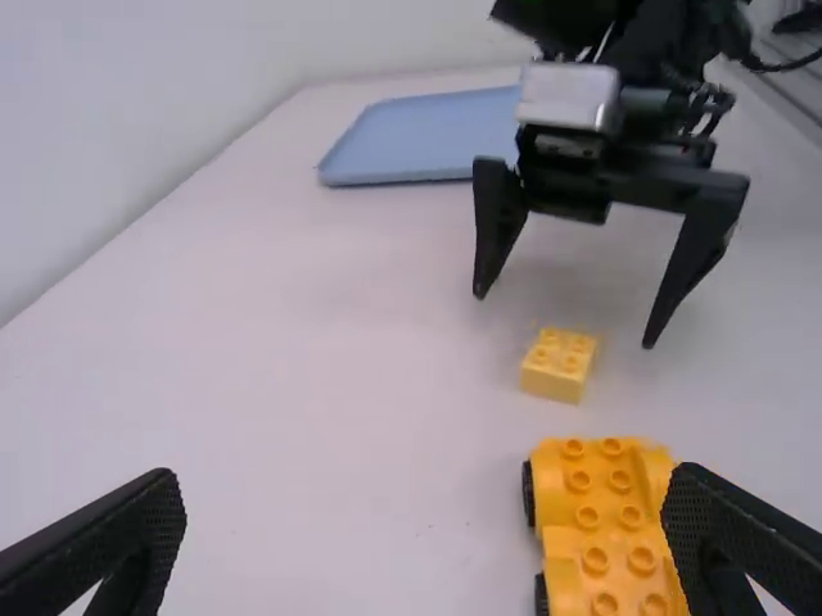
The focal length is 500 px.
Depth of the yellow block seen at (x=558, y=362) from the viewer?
10.5 in

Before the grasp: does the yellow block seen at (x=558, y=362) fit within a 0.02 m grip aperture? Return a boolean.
false

